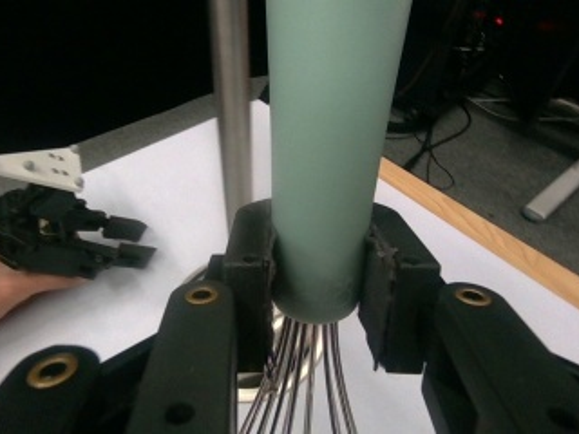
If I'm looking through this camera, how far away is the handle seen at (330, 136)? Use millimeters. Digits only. 72
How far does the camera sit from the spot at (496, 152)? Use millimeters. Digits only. 1632
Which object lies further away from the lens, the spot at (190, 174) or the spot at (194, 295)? spot at (190, 174)
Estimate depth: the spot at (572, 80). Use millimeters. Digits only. 1764
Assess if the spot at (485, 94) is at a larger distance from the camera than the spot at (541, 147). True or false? True
